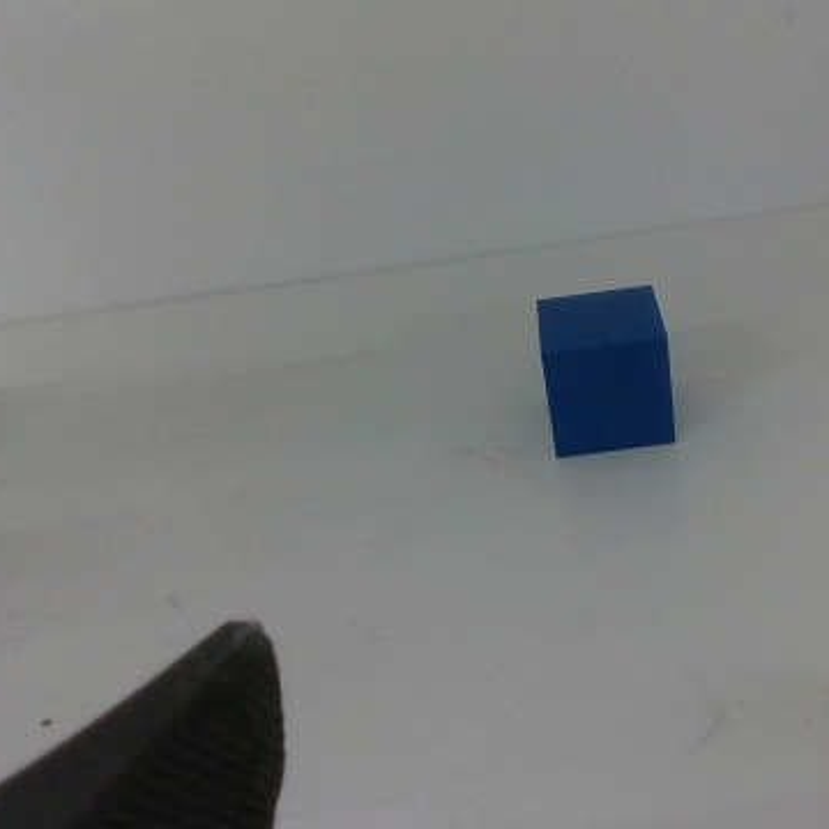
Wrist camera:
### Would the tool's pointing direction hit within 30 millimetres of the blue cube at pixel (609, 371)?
No

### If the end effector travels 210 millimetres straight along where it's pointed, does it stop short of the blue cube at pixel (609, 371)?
Yes

